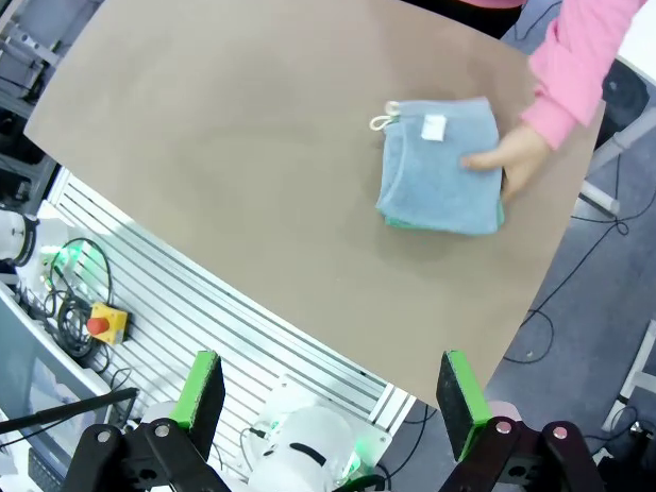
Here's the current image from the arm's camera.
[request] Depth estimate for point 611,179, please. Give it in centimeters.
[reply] approx. 130.2 cm
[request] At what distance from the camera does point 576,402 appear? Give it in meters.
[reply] approx. 1.230 m
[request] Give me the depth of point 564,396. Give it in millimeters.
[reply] approx. 1246 mm
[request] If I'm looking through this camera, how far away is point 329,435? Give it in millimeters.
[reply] approx. 590 mm
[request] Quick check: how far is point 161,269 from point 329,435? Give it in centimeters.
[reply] approx. 48.8 cm
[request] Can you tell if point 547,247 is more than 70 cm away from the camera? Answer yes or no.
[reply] no
